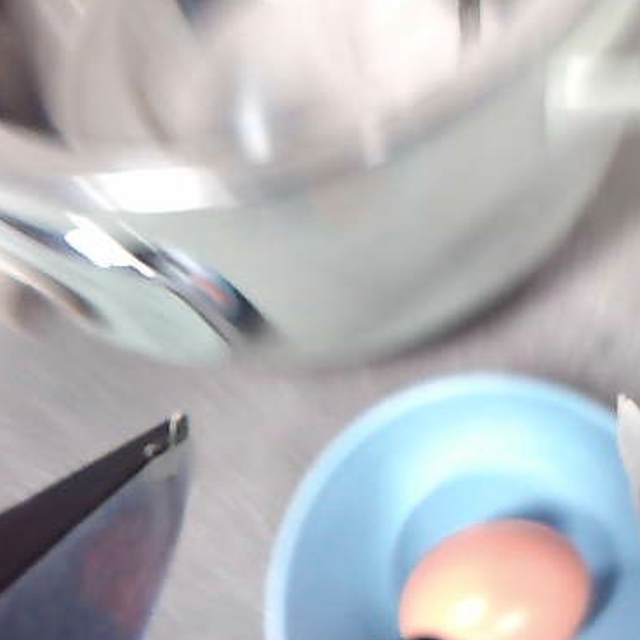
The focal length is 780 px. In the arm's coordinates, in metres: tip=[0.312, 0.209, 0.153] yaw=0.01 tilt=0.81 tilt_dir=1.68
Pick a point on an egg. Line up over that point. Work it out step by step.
Egg: at (496, 586)
Where the gripper would land: (448, 532)
Error right in the picture ≈ 0.014 m
Error up in the picture ≈ -0.016 m
Picture right, in the arm's axes = (cos(yaw), sin(yaw)) = (cos(0.01), sin(0.01)) = (1.000, 0.010)
Picture up, in the arm's axes = (-sin(yaw), cos(yaw)) = (-0.010, 1.000)
Move = error right × picture right + error up × picture up = 0.014 × (1.000, 0.010) + (-0.016) × (-0.010, 1.000) = (0.014, -0.016) m
Goal = tip + move = (0.312, 0.209) + (0.014, -0.016) = (0.326, 0.193) m
Distance to move = √(0.014² + (-0.016)²) = 0.021 m
Lined up already (within 0.02 m)? 0.021 ≥ 0.02, so no
